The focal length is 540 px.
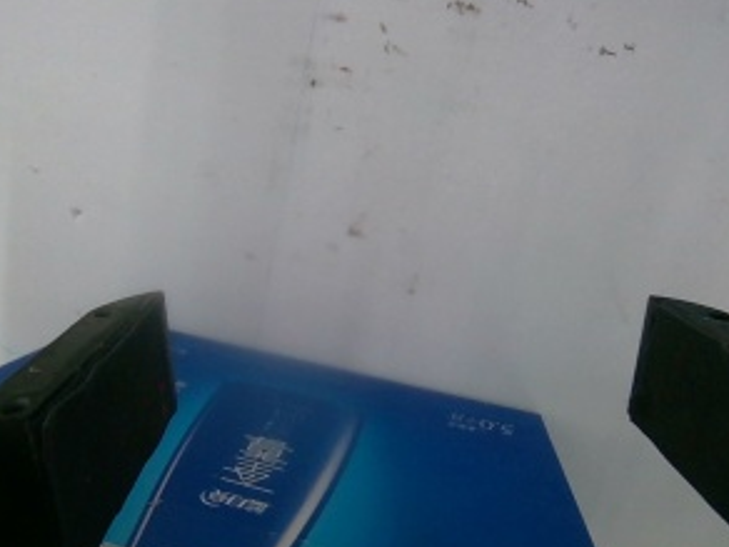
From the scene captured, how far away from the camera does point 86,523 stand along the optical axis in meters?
0.068

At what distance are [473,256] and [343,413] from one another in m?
0.102

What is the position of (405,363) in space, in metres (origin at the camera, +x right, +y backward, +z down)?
(0.022, -0.293, 0.049)

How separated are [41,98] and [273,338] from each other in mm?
179

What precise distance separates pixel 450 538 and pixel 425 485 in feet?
0.091

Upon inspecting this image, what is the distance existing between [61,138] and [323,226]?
15.1 cm

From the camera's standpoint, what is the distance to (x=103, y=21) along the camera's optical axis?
27.3 centimetres

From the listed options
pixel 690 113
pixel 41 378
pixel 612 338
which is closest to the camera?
pixel 41 378

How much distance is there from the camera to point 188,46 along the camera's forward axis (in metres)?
0.271

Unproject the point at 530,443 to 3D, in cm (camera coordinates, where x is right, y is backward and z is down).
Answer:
(7.8, -25.5, 8.0)

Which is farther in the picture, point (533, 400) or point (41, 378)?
point (533, 400)

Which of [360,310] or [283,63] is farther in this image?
[360,310]

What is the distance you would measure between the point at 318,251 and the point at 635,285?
6.32 inches

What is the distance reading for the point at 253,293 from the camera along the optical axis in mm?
294

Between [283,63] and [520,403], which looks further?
[520,403]

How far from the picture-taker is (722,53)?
0.815 feet

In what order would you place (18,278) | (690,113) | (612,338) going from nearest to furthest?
(690,113) < (612,338) < (18,278)

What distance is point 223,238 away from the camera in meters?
0.290

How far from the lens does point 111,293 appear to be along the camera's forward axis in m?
0.305

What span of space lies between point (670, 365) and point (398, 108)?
0.205 metres

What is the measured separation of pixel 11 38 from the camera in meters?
0.280

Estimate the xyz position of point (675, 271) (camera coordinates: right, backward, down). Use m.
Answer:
(0.152, -0.270, -0.001)

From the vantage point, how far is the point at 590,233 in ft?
0.885
